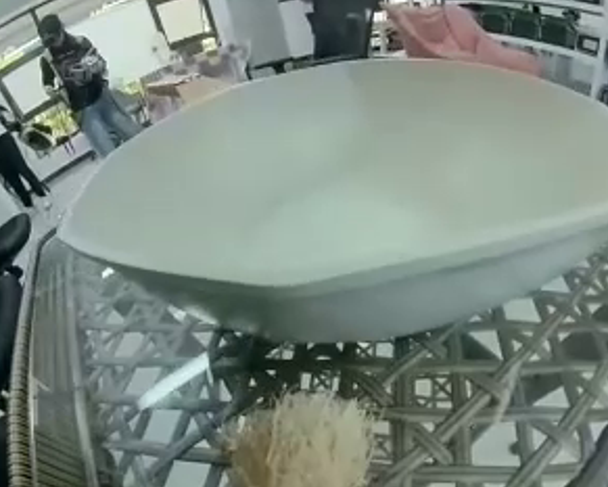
What depth would a depth sensor at the camera report for the spot at <205, 70>?
A. 243 cm
B. 453 cm
-> A
What is the depth value of the spot at <61, 161>?
A. 283 cm
B. 1298 cm
C. 470 cm
D. 781 cm
-> C
By what amount is the spot at <212, 67> deeper than the spot at <13, 249>?
A. 37 cm
B. 118 cm
C. 66 cm
-> B
How much is the distance from the spot at <13, 249> to the spot at <61, 161>?
A. 1542 cm
B. 835 cm
C. 245 cm
D. 452 cm
-> D
